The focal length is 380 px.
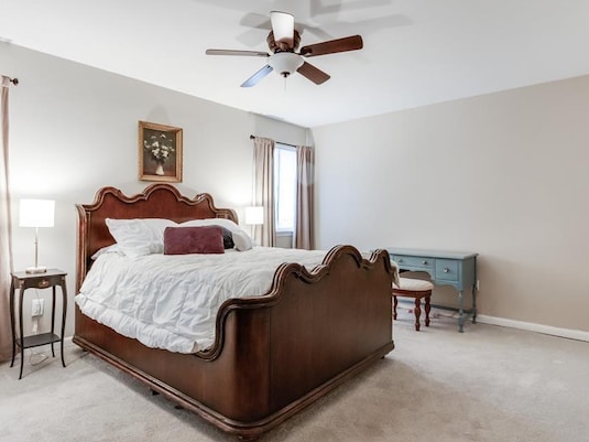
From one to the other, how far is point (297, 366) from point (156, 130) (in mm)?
3013

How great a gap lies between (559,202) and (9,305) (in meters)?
5.13

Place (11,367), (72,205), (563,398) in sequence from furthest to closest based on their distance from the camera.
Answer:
(72,205), (11,367), (563,398)

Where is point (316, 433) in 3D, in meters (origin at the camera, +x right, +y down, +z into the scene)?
(0.12, 1.18, 2.11)

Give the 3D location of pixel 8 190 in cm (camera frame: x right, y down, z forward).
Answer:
(-232, -25, 311)

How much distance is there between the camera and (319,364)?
8.06 ft

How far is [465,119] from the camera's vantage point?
448 cm

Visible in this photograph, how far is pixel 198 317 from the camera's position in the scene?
2218 millimetres

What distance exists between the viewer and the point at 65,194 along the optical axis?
3.49 metres

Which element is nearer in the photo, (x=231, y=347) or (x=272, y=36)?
(x=231, y=347)

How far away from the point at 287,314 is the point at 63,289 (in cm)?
206

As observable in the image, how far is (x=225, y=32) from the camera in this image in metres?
2.94

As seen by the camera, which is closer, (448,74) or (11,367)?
(11,367)

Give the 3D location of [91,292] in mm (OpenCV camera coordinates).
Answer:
(-1677, 593, 3160)

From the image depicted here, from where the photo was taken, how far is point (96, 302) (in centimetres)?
306

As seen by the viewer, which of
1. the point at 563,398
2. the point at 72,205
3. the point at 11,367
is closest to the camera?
the point at 563,398

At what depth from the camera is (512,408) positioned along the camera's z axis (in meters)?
2.38

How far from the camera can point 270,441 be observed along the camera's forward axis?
2.04m

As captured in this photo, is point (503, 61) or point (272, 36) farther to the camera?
point (503, 61)

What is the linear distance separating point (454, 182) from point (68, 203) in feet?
13.5

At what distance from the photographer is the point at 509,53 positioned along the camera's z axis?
327 cm

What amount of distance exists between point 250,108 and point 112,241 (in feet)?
7.95

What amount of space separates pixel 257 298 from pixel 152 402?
1155 millimetres
